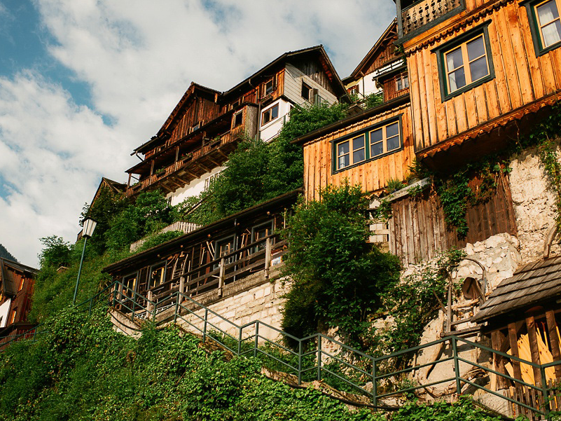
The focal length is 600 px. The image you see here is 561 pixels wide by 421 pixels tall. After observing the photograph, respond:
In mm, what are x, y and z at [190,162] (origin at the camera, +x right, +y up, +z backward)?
(-5481, 2910, -36388)

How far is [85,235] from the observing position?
2197cm

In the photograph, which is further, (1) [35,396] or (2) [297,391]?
(1) [35,396]

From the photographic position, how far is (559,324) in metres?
10.1

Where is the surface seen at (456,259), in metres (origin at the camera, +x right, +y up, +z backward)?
(4.00, -1.12, -13.60)

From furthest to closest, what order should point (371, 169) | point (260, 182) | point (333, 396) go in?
point (260, 182)
point (371, 169)
point (333, 396)

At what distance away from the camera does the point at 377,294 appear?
46.6 feet

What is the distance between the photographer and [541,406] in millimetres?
8753

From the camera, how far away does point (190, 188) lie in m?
37.4

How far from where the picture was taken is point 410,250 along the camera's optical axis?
1507 centimetres

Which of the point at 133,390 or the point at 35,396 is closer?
the point at 133,390

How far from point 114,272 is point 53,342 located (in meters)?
7.72

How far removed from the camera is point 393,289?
1421 cm

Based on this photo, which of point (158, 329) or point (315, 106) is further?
point (315, 106)

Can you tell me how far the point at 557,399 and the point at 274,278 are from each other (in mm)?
9415

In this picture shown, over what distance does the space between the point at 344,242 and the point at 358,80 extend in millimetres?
26949

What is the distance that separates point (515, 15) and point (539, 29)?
34.0 inches

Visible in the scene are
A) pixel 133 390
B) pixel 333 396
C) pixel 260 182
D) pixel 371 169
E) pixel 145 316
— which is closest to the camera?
pixel 333 396

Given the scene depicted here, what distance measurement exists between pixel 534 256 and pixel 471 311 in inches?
67.5

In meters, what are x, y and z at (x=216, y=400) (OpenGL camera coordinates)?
(-1.31, -3.87, -12.13)

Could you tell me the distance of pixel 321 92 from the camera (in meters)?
38.7

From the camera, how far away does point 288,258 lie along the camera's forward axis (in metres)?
16.4

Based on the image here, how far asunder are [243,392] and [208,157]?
80.7 ft
